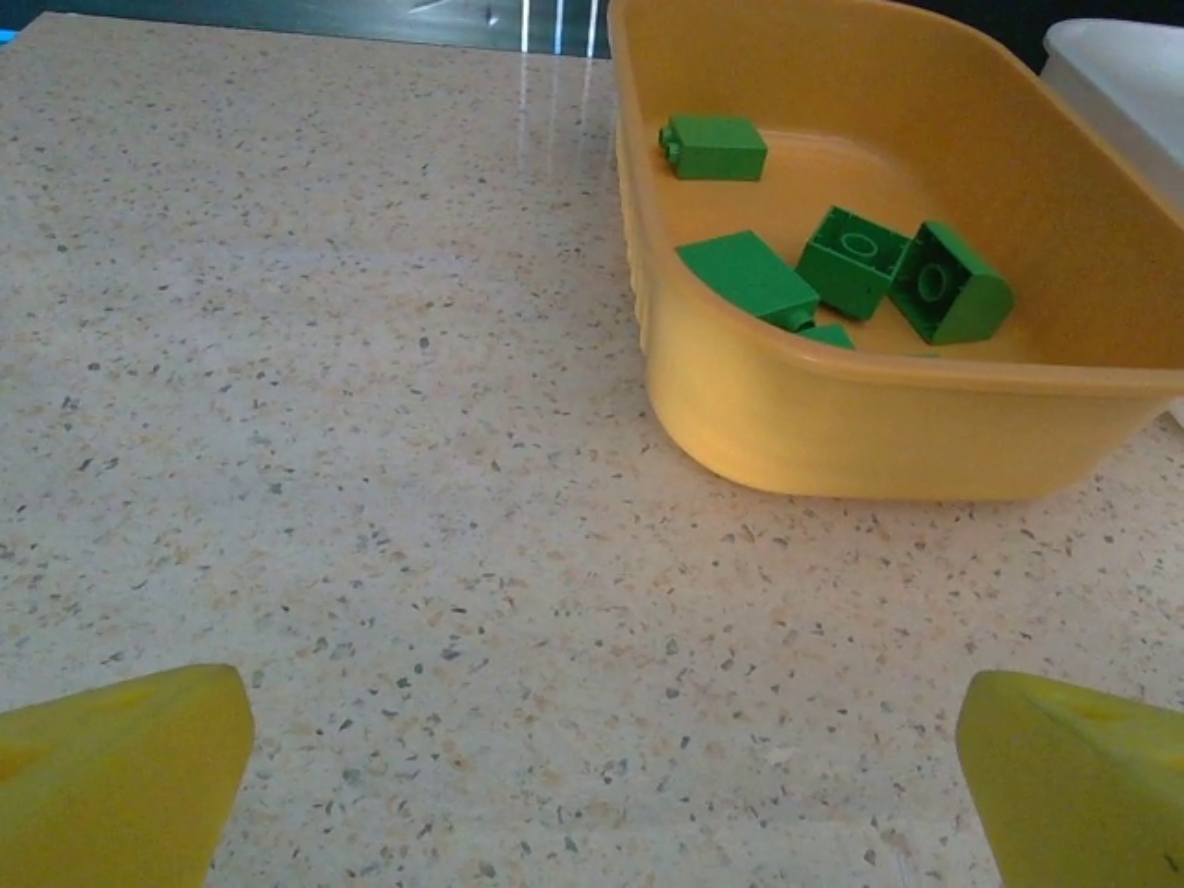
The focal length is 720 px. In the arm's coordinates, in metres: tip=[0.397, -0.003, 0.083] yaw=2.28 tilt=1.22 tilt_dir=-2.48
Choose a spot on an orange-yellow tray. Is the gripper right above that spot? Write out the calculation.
Orange-yellow tray: at (870, 417)
Where the gripper would land: (561, 849)
Error right in the picture ≈ 0.066 m
Error up in the picture ≈ 0.083 m
Picture right, in the arm's axes = (cos(yaw), sin(yaw)) = (cos(2.28), sin(2.28)) = (-0.651, 0.759)
Picture up, in the arm's axes = (-sin(yaw), cos(yaw)) = (-0.759, -0.651)
Move = error right × picture right + error up × picture up = 0.066 × (-0.651, 0.759) + 0.083 × (-0.759, -0.651) = (-0.106, -0.004) m
Target = tip + move = (0.397, -0.003) + (-0.106, -0.004) = (0.291, -0.007) m
Length of the move = √((-0.106)² + (-0.004)²) = 0.106 m
Lined up (within 0.02 m)? 0.106 ≥ 0.02, so no
